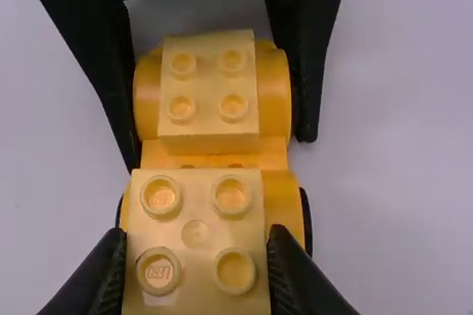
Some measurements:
Give the depth of the yellow block at pixel <196, 278> relative to the camera. In millimetres, please. No need to be exact. Number only.

83

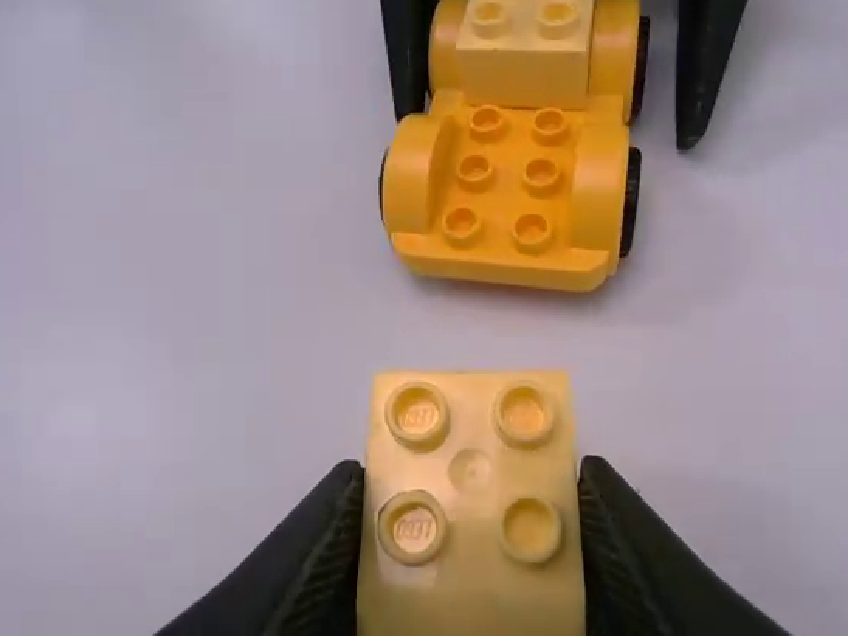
Give the depth of the yellow block at pixel <470, 534> relative to the camera. In millimetres, please. No need to be exact. Number only.

84

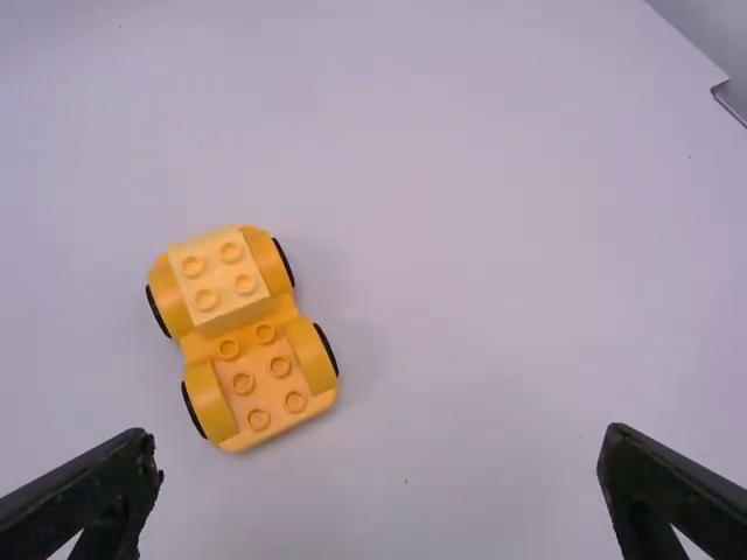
Give the depth of the dark-rimmed wheel at pixel <190, 408> relative to the camera. In millimetres, please. No need to be exact. Number only.

177

